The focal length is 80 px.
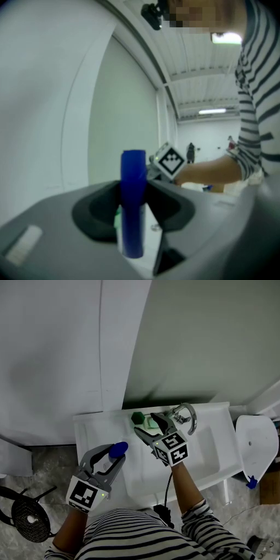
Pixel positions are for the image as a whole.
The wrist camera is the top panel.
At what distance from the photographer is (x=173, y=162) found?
7.39 inches

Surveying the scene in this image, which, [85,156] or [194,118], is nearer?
[85,156]

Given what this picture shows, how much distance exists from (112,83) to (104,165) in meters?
0.669

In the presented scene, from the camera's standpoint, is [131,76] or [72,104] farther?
[131,76]

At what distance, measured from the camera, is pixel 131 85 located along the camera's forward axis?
2.809 ft

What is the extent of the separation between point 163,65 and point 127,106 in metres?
1.274

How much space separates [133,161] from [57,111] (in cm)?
29.1

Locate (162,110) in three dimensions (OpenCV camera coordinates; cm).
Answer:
(49.7, -63.2, 171.9)

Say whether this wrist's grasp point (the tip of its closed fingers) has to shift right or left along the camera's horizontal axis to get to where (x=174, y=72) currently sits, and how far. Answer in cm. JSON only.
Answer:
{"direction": "right", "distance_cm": 81.9}

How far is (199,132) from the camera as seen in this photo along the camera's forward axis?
3707mm

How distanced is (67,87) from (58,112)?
0.333ft

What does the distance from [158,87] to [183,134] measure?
3097mm

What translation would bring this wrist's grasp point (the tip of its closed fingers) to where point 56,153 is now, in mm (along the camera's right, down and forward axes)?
(-249, -10, 67)

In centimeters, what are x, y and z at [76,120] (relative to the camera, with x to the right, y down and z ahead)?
(-22.2, -7.0, 24.0)

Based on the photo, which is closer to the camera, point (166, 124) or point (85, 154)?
point (85, 154)

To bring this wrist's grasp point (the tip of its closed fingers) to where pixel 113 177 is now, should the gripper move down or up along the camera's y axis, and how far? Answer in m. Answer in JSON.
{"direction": "down", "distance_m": 0.225}

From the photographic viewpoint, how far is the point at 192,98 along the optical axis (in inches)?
97.89

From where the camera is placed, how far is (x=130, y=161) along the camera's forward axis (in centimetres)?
9.9

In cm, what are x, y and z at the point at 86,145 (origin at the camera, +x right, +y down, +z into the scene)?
(-19.8, 2.2, 27.0)

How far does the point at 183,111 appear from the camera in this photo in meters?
3.503

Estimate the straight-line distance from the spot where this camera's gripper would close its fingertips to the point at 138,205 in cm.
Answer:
3.9

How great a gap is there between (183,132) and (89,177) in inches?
178.29

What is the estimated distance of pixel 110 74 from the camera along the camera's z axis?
1.906 ft

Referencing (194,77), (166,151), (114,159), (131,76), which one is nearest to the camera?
(166,151)

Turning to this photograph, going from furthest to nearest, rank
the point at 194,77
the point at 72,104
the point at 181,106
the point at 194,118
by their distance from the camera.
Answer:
the point at 194,118
the point at 181,106
the point at 194,77
the point at 72,104

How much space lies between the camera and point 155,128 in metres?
1.523

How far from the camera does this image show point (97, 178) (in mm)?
442
